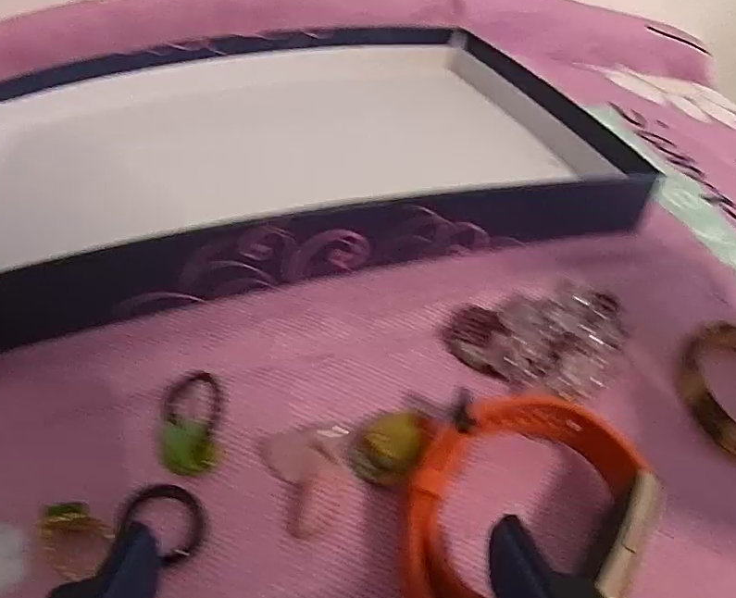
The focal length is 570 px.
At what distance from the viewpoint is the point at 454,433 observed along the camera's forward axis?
5.49 inches

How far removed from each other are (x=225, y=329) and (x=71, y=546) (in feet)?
0.270

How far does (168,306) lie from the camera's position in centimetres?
17.6

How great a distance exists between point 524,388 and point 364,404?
52 mm

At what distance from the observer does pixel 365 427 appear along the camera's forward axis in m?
0.155

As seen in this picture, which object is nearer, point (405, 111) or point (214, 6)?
point (405, 111)

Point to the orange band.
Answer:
(505,496)

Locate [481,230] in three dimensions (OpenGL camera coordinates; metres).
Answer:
(0.043, 0.026, -0.210)

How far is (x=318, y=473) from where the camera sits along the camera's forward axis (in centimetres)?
14.3

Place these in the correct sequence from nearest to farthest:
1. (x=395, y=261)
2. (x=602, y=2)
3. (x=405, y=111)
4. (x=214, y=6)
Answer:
(x=395, y=261), (x=405, y=111), (x=214, y=6), (x=602, y=2)

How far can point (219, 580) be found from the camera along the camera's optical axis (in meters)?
0.118

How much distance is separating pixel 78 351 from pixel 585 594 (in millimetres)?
155

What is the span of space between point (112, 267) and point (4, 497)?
0.241 feet

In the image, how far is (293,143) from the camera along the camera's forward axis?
0.263 meters

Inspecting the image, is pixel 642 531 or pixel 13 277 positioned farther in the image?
pixel 13 277

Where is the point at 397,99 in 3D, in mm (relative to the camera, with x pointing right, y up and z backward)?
(18, 116, -315)

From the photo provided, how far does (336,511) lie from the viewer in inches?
5.31

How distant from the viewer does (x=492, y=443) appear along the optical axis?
155 millimetres
